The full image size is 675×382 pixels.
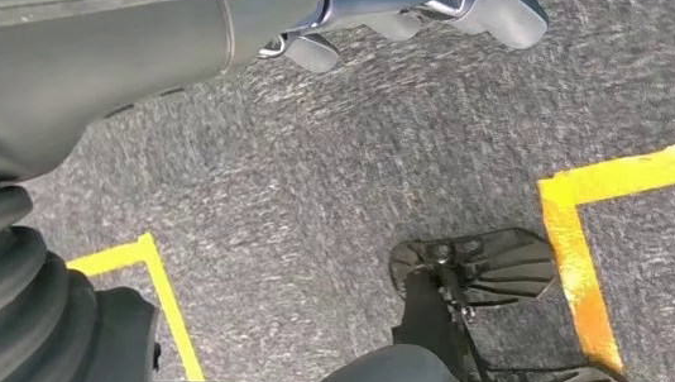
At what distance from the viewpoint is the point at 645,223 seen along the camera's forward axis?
17.79 inches

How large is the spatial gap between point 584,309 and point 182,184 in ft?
1.584

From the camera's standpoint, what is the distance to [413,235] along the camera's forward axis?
56.8cm

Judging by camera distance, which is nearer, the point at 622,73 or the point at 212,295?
the point at 622,73

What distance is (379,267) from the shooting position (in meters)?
0.599

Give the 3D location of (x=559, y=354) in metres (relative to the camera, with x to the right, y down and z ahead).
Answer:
(0.219, 0.162, 0.522)

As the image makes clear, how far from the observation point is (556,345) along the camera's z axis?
20.52 inches

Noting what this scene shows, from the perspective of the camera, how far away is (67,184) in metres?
0.797

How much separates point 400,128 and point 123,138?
1.232ft

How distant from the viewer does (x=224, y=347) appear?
2.451 feet

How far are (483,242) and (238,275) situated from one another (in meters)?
0.321

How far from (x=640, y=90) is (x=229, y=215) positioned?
470mm

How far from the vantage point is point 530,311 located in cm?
52.5

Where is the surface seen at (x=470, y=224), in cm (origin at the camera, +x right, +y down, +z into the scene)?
(13.3, 3.3, 53.3)

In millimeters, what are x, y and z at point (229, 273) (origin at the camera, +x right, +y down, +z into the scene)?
(-131, 102, 708)

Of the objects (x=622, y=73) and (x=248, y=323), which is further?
(x=248, y=323)

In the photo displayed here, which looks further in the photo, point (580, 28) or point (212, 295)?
point (212, 295)

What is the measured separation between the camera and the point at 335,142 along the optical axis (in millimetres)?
582

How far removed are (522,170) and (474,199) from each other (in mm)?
56

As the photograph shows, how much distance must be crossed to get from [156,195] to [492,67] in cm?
45.7

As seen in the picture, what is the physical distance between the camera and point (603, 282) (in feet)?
1.586
